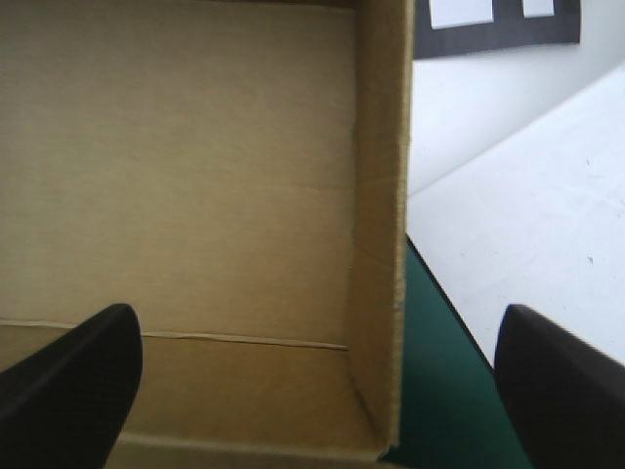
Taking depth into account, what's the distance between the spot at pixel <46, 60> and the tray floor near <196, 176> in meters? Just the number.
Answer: 0.103
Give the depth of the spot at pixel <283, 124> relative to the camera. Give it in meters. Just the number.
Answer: 0.263
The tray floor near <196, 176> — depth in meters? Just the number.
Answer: 0.263
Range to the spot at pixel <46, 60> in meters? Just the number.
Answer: 0.265
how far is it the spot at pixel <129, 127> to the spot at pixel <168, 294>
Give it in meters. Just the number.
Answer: 0.093
